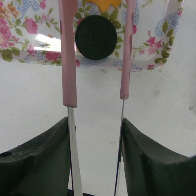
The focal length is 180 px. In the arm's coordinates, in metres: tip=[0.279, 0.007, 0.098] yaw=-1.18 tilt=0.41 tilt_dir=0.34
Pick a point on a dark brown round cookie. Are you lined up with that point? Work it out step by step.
Dark brown round cookie: at (96, 36)
Going straight down, the gripper lands at: (97, 81)
Error right in the image ≈ 0.000 m
Error up in the image ≈ 0.057 m
Image right, in the arm's axes = (cos(yaw), sin(yaw)) = (cos(-1.18), sin(-1.18)) = (0.381, -0.925)
Image up, in the arm's axes = (-sin(yaw), cos(yaw)) = (0.925, 0.381)
Move = error right · image right + error up · image up = 0.000 · (0.381, -0.925) + 0.057 · (0.925, 0.381) = (0.053, 0.022) m
New position = tip + move = (0.279, 0.007) + (0.053, 0.022) = (0.332, 0.029) m
Distance to move = √(0.053² + 0.022²) = 0.057 m
Lined up (within 0.02 m)? 0.057 ≥ 0.02, so no
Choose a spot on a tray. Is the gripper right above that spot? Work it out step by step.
Tray: at (3, 36)
Going straight down, the gripper lands at: (97, 81)
Error right in the image ≈ -0.105 m
Error up in the image ≈ 0.056 m
Image right, in the arm's axes = (cos(yaw), sin(yaw)) = (cos(-1.18), sin(-1.18)) = (0.381, -0.925)
Image up, in the arm's axes = (-sin(yaw), cos(yaw)) = (0.925, 0.381)
Move = error right · image right + error up · image up = -0.105 · (0.381, -0.925) + 0.056 · (0.925, 0.381) = (0.012, 0.118) m
New position = tip + move = (0.279, 0.007) + (0.012, 0.118) = (0.291, 0.125) m
Distance to move = √(0.012² + 0.118²) = 0.119 m
Lined up (within 0.02 m)? 0.119 ≥ 0.02, so no
